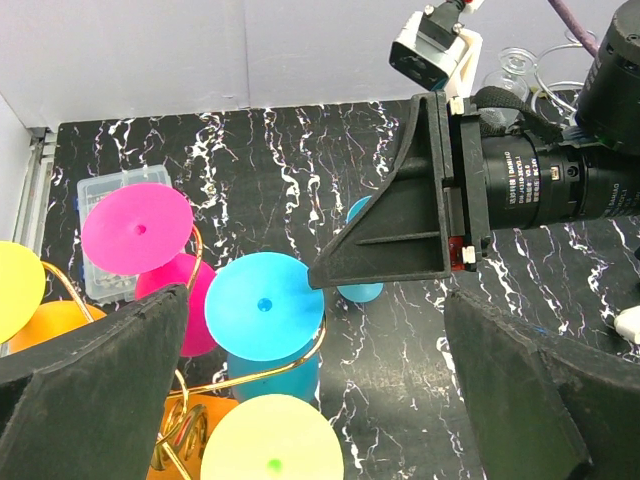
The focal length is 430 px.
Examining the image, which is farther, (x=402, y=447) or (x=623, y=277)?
(x=623, y=277)

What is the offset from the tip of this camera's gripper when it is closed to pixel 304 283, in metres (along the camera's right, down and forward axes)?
(-0.008, 0.009, 0.131)

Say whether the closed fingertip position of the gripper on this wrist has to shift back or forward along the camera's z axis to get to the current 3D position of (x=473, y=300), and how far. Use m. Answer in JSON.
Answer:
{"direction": "back", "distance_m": 0.024}

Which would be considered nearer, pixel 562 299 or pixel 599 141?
pixel 599 141

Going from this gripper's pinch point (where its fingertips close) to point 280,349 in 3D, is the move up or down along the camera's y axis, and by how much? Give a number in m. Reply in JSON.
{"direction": "down", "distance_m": 0.047}

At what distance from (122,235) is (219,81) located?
1.810 feet

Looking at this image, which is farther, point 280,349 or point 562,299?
point 562,299

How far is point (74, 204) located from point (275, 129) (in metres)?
0.36

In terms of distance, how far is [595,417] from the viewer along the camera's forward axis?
6.9cm

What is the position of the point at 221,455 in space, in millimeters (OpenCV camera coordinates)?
(-53, 116, 229)

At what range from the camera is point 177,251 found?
28.8 cm

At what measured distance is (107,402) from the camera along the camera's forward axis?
0.10 metres

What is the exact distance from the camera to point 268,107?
831 millimetres

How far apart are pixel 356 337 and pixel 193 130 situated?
18.60 inches

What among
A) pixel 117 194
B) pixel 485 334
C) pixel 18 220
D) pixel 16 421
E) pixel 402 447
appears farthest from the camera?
pixel 18 220

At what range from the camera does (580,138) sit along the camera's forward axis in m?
0.23

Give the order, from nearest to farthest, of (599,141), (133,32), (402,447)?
(599,141) < (402,447) < (133,32)

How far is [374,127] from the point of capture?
2.716 feet

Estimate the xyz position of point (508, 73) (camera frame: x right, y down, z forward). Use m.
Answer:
(0.262, -0.231, 0.598)

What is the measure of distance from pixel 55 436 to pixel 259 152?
727mm

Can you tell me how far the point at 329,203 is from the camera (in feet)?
2.41

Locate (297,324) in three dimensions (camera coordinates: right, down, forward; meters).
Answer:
(-0.014, 0.052, 0.267)

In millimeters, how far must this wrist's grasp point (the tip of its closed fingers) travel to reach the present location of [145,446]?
67

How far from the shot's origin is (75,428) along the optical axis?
0.269 ft

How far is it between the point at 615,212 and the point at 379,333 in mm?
421

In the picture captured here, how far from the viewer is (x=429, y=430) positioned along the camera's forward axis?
56.7cm

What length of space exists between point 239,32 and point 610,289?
732 millimetres
